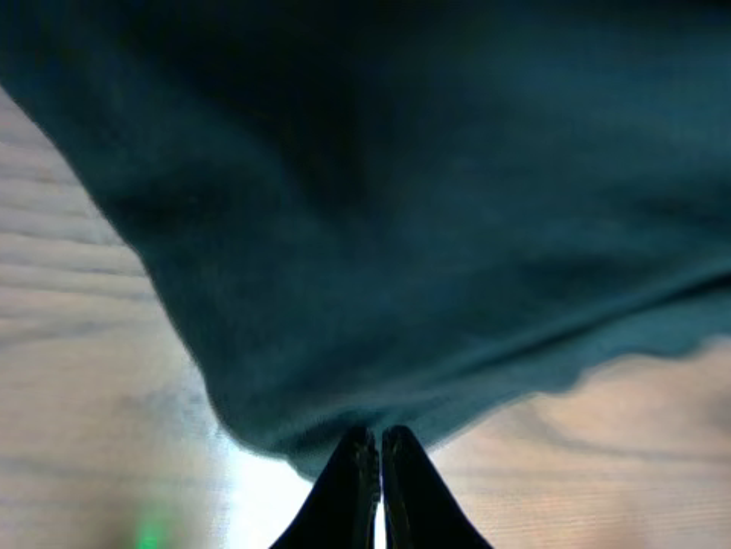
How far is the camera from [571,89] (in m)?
0.108

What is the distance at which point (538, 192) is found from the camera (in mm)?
125

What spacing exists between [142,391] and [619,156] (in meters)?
0.145

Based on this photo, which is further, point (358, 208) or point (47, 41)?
point (358, 208)

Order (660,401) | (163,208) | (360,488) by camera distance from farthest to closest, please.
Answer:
(660,401) > (163,208) > (360,488)

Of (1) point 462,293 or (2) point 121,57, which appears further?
(1) point 462,293

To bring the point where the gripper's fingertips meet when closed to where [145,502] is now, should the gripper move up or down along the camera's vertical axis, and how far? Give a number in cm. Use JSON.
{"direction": "down", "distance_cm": 4.7}

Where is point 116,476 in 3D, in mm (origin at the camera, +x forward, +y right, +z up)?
(166, -83, -67)

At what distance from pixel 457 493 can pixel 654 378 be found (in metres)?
0.090

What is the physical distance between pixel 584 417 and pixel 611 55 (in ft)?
0.437

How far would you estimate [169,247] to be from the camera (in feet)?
0.393

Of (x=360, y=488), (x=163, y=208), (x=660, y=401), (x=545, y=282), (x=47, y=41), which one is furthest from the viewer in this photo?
(x=660, y=401)

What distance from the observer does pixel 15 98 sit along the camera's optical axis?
0.095m

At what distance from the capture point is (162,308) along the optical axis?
129 millimetres

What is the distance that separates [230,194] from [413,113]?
4.5 centimetres

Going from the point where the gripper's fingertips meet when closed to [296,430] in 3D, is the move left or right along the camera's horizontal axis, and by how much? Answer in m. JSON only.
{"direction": "left", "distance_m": 0.023}

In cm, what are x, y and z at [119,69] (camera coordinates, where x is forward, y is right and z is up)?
(9.4, -4.7, 3.9)

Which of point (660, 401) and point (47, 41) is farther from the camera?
point (660, 401)

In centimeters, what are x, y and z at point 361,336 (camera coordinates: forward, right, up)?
(14.2, -0.1, -1.8)

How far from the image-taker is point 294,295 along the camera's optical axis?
13.3 centimetres

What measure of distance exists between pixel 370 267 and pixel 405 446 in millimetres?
59

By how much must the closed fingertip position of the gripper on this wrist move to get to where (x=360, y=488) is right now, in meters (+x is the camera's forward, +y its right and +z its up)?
(-0.027, -0.003, 0.004)

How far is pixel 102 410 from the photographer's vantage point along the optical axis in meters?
0.147

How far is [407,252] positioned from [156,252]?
0.203ft

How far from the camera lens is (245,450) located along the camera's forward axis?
0.167m

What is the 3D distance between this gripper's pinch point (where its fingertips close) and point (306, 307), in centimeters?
5.1

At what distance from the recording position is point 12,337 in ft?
0.416
